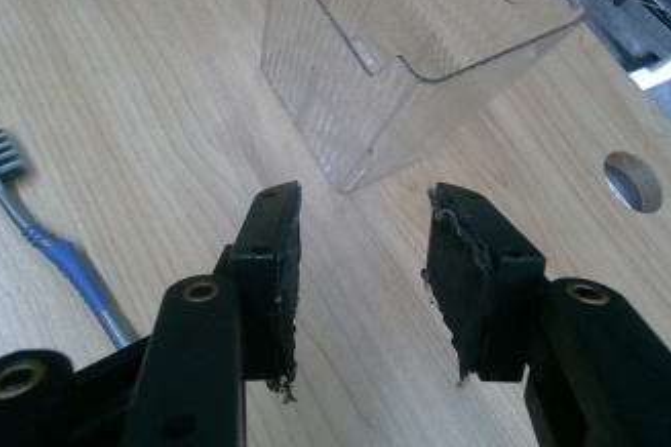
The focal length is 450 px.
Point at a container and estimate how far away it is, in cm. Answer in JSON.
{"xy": [405, 33], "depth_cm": 28.0}
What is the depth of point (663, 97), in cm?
136.3
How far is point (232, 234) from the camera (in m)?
0.225
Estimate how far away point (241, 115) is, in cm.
25.5
